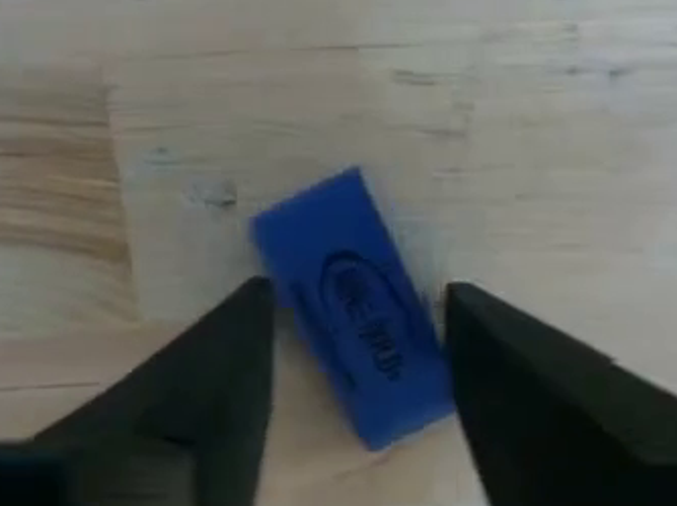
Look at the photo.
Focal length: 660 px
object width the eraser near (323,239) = 18 millimetres
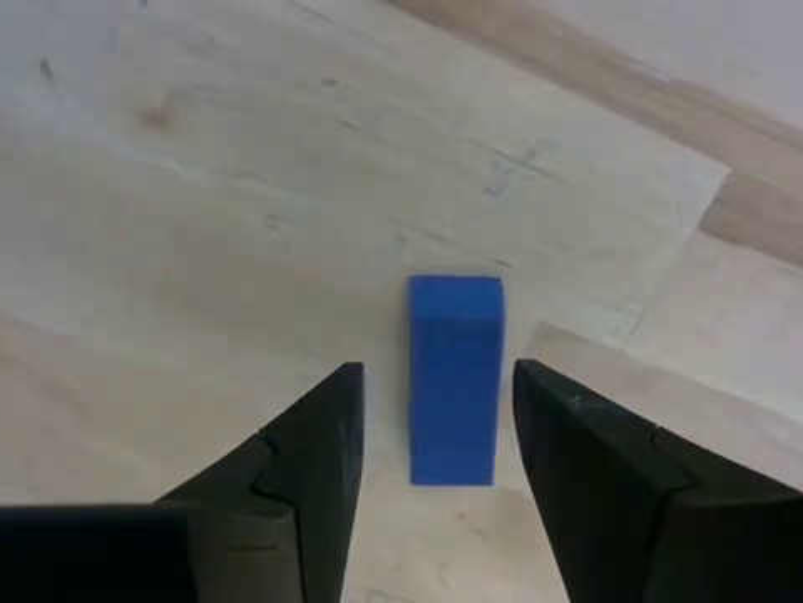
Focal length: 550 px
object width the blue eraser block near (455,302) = 19 millimetres
